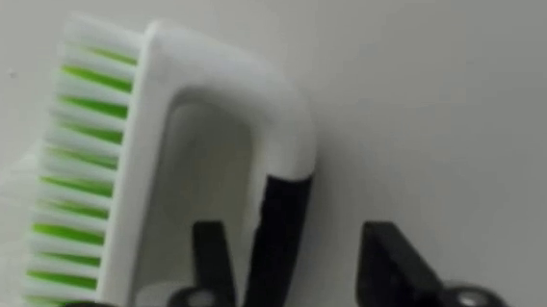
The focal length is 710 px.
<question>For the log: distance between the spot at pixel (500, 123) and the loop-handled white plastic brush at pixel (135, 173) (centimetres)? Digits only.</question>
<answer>8.6</answer>
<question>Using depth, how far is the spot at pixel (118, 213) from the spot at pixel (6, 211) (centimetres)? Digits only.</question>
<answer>6.2</answer>
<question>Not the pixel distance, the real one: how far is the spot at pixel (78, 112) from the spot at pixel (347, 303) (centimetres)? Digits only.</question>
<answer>9.0</answer>
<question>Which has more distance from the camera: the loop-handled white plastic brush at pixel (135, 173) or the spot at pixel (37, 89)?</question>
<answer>spot at pixel (37, 89)</answer>
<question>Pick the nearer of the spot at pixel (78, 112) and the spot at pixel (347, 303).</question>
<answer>spot at pixel (78, 112)</answer>
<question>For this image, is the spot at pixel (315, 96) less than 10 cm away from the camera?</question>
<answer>No.</answer>
